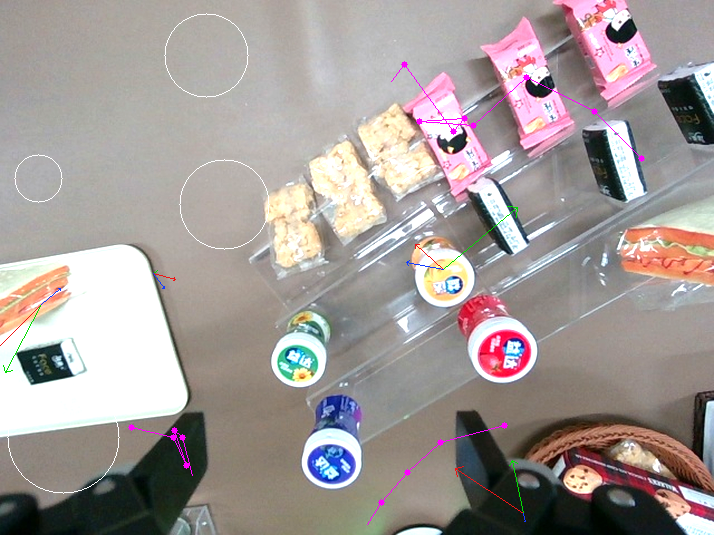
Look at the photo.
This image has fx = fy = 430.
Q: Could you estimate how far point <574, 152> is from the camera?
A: 53 centimetres
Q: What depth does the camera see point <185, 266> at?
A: 60 centimetres
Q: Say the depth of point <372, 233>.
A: 57 centimetres
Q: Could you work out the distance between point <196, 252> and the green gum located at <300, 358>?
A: 25 centimetres
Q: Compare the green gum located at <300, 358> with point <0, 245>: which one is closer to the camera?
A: the green gum located at <300, 358>
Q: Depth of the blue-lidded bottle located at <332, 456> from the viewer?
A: 39 centimetres
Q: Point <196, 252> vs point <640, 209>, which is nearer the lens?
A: point <640, 209>
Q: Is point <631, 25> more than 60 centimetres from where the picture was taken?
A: no
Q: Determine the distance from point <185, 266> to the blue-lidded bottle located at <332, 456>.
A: 35 centimetres
